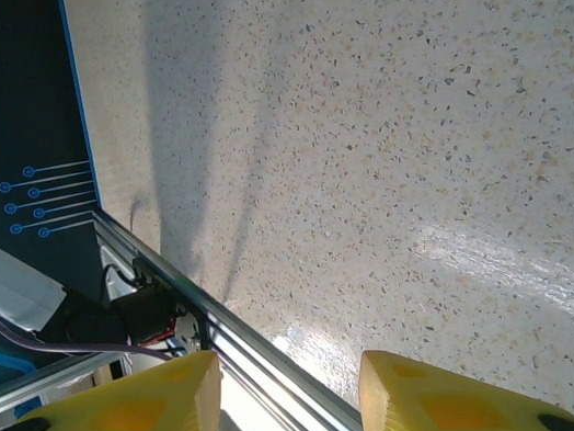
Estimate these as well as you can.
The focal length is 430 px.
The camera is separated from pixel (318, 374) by 33.5 cm.
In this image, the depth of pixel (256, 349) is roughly 40.6 cm.
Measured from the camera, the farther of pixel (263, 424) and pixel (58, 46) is pixel (58, 46).
